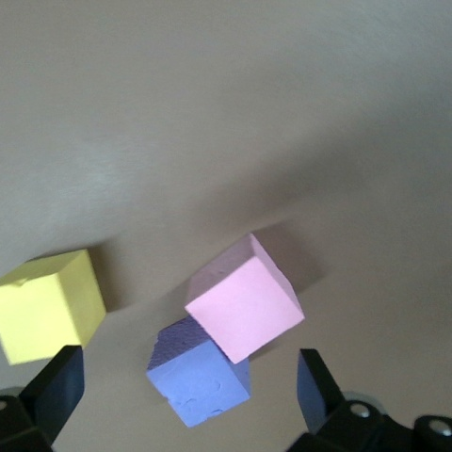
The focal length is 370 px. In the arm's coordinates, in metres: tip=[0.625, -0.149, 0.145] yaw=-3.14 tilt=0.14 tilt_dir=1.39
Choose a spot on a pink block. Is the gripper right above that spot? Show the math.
Pink block: pixel (244, 298)
Going straight down, the gripper lands at: (204, 278)
Offset right in the image ~ 0.029 m
Offset up in the image ~ -0.008 m
Image right, in the arm's axes = (cos(yaw), sin(yaw)) = (cos(-3.14), sin(-3.14)) = (-1.000, -0.002)
Image up, in the arm's axes = (-sin(yaw), cos(yaw)) = (0.002, -1.000)
Move = offset right * image right + offset up * image up = 0.029 * (-1.000, -0.002) + (-0.008) * (0.002, -1.000) = (-0.029, 0.008) m
Goal = tip + move = (0.625, -0.149) + (-0.029, 0.008) = (0.596, -0.141) m
Distance to move = sqrt((-0.029)**2 + 0.008**2) = 0.030 m
Lined up (within 0.02 m)? 0.030 >= 0.02, so no
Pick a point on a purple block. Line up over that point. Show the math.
Purple block: pixel (200, 372)
Going straight down, the gripper lands at: (204, 278)
Offset right in the image ~ -0.004 m
Offset up in the image ~ -0.071 m
Image right, in the arm's axes = (cos(yaw), sin(yaw)) = (cos(-3.14), sin(-3.14)) = (-1.000, -0.002)
Image up, in the arm's axes = (-sin(yaw), cos(yaw)) = (0.002, -1.000)
Move = offset right * image right + offset up * image up = -0.004 * (-1.000, -0.002) + (-0.071) * (0.002, -1.000) = (0.004, 0.071) m
Goal = tip + move = (0.625, -0.149) + (0.004, 0.071) = (0.629, -0.078) m
Distance to move = sqrt(0.004**2 + 0.071**2) = 0.071 m
Lined up before the move (within 0.02 m)? 0.071 >= 0.02, so no
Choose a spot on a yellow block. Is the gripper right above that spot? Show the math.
Yellow block: pixel (44, 305)
Going straight down, the gripper lands at: (204, 278)
Offset right in the image ~ -0.114 m
Offset up in the image ~ -0.012 m
Image right, in the arm's axes = (cos(yaw), sin(yaw)) = (cos(-3.14), sin(-3.14)) = (-1.000, -0.002)
Image up, in the arm's axes = (-sin(yaw), cos(yaw)) = (0.002, -1.000)
Move = offset right * image right + offset up * image up = -0.114 * (-1.000, -0.002) + (-0.012) * (0.002, -1.000) = (0.114, 0.012) m
Goal = tip + move = (0.625, -0.149) + (0.114, 0.012) = (0.739, -0.137) m
Distance to move = sqrt(0.114**2 + 0.012**2) = 0.115 m
Lined up (within 0.02 m)? 0.115 >= 0.02, so no
